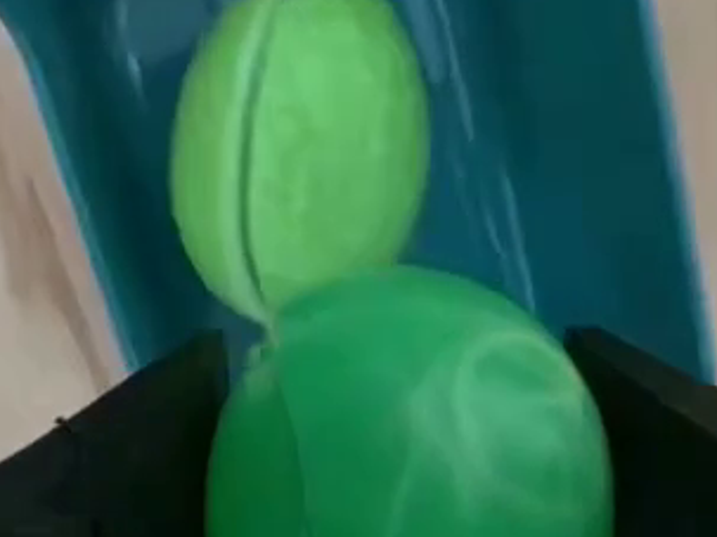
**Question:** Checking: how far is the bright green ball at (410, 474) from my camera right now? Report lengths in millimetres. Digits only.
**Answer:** 73

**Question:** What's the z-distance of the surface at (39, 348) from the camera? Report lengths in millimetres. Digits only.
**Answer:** 181

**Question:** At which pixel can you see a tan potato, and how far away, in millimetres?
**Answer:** no tan potato in this image

